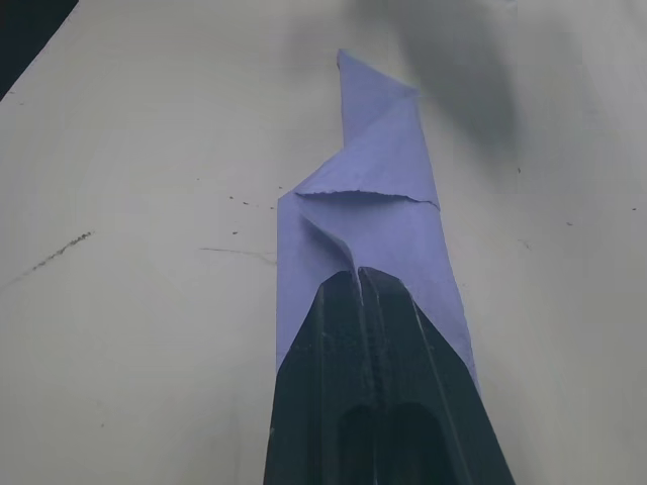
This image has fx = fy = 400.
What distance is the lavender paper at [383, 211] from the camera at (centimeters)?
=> about 11.5 cm
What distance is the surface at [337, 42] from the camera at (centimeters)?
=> about 15.8 cm
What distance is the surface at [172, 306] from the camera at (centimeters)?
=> about 10.2 cm
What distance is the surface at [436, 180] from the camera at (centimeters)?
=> about 13.0 cm
